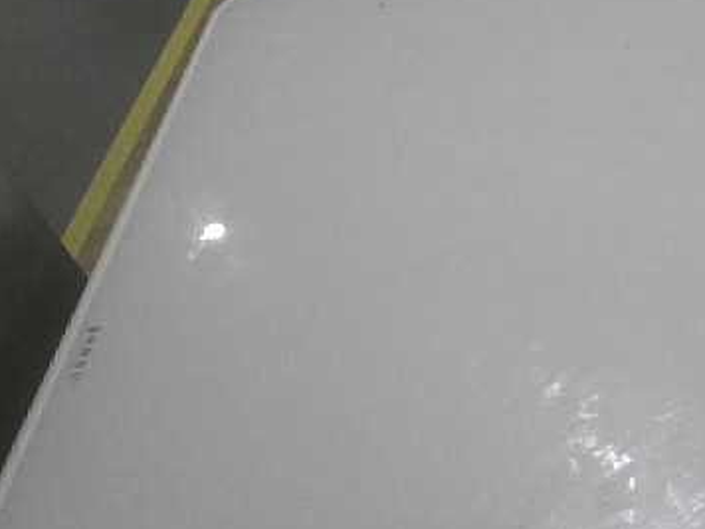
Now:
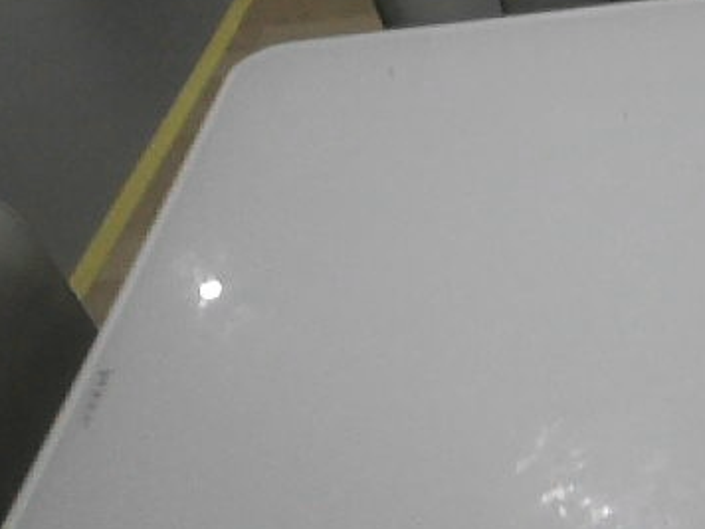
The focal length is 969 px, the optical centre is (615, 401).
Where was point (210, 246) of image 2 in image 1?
[197, 194]
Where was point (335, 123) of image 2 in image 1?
[324, 62]
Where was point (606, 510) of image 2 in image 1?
[618, 462]
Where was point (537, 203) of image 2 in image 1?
[537, 141]
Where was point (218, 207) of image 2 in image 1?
[205, 152]
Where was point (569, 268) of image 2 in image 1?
[572, 209]
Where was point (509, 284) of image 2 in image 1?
[510, 227]
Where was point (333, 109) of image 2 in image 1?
[322, 47]
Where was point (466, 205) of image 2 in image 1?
[463, 145]
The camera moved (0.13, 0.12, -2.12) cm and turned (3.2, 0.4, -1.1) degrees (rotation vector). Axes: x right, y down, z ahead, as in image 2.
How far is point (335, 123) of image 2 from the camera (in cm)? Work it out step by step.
Match in image 1: (324, 62)
Lens distortion: small
Without the rotation = (324, 62) rotated by (-3.2, -0.4, 1.1) degrees = (328, 116)
Disparity in x = 328 - 335 = -7 px, too small to triangulate
Depth ~ 73.4 cm
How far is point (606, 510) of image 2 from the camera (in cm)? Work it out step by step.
Match in image 1: (618, 462)
Lens distortion: small
Without the rotation = (618, 462) rotated by (-3.2, -0.4, 1.1) degrees = (610, 517)
Disparity in y = 517 - 510 = 7 px, too small to triangulate
Depth ~ 45.5 cm
